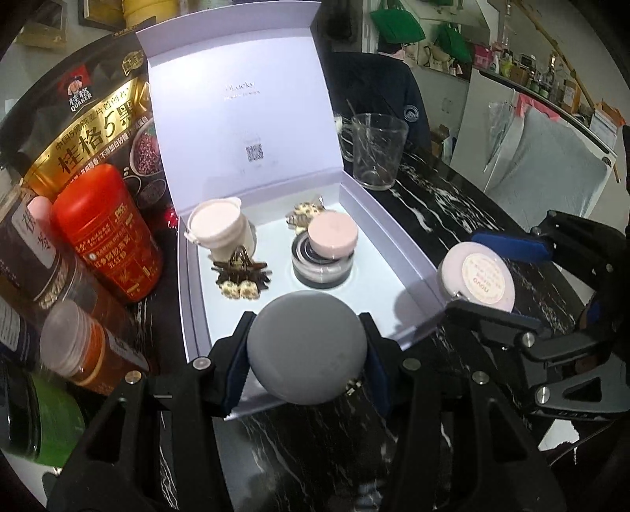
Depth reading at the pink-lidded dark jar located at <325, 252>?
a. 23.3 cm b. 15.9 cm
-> a
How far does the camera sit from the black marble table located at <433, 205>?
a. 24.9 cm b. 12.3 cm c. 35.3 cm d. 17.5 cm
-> c
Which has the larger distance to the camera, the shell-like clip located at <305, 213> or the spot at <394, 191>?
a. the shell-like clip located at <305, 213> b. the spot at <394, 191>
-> b
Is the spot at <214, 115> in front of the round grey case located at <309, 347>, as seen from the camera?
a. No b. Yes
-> a
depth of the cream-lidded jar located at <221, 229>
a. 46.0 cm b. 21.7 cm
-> b
